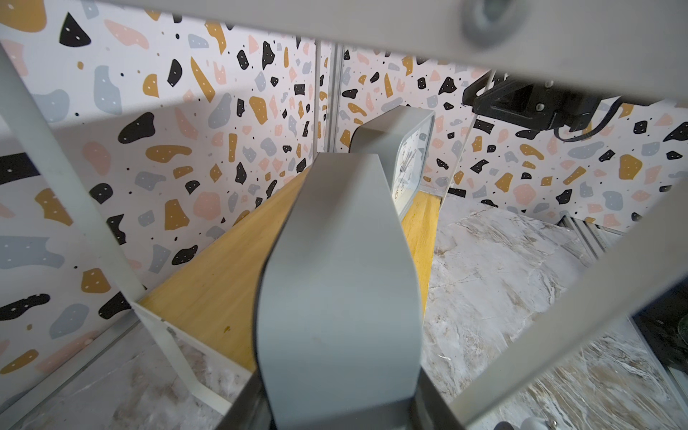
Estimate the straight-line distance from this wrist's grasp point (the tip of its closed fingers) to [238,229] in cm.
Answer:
18.1

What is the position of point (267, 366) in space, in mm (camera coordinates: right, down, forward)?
(-19, 34, 62)

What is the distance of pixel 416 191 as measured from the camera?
323mm

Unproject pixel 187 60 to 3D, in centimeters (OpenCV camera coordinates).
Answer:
(-20.6, -20.6, 32.5)

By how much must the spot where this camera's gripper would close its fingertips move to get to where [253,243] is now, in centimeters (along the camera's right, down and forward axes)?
(-8.1, -3.3, 13.1)

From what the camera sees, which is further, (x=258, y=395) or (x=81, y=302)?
(x=81, y=302)

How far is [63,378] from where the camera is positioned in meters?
0.267

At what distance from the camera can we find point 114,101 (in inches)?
10.41

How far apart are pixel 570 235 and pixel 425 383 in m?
0.774

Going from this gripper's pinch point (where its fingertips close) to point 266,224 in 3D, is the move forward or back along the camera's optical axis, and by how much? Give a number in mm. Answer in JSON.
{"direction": "forward", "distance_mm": 154}

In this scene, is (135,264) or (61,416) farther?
(135,264)

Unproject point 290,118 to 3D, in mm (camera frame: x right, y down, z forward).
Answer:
(-124, -244, 596)

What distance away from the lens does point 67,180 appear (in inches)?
4.52

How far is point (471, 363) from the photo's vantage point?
13.04 inches

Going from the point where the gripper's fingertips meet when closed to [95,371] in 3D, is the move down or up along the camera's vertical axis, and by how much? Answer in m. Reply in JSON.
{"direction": "down", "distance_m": 0.108}

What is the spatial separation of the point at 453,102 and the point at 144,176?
69.6 cm

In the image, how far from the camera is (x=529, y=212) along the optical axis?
0.706 meters

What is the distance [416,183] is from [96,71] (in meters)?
0.370

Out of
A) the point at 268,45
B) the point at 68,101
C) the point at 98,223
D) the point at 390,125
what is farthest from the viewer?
the point at 268,45

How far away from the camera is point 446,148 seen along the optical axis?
703 millimetres

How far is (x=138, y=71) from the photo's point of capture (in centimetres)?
27.8

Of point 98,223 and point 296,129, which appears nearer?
point 98,223

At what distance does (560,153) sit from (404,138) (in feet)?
2.207

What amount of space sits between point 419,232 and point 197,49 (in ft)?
1.237

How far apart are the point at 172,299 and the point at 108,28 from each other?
0.271 metres

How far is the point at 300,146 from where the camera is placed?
26.95 inches

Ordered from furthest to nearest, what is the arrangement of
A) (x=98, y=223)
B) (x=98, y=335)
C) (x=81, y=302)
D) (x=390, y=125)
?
1. (x=98, y=335)
2. (x=81, y=302)
3. (x=390, y=125)
4. (x=98, y=223)
